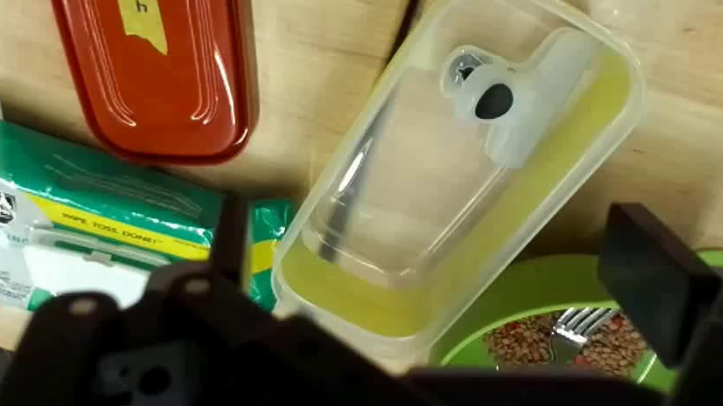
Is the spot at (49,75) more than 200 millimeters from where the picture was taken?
Yes
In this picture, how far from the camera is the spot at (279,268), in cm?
41.4 centimeters
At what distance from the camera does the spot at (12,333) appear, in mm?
572 millimeters
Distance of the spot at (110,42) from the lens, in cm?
38.2 centimeters
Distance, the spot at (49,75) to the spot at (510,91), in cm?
30.2 centimeters
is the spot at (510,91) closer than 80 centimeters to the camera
Yes
